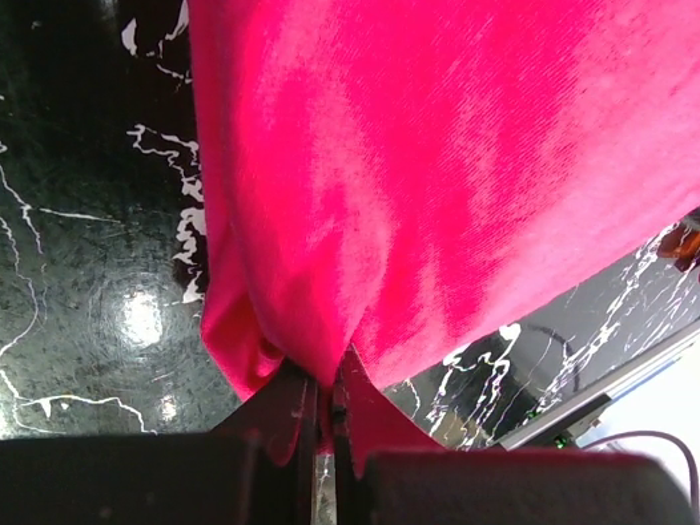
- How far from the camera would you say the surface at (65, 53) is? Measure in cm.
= 9.6
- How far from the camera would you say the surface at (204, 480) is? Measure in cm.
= 4.1
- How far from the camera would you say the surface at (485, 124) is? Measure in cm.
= 12.4
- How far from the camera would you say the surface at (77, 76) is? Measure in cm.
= 9.9
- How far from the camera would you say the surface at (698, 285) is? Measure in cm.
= 49.8
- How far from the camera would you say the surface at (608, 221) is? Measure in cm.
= 15.8
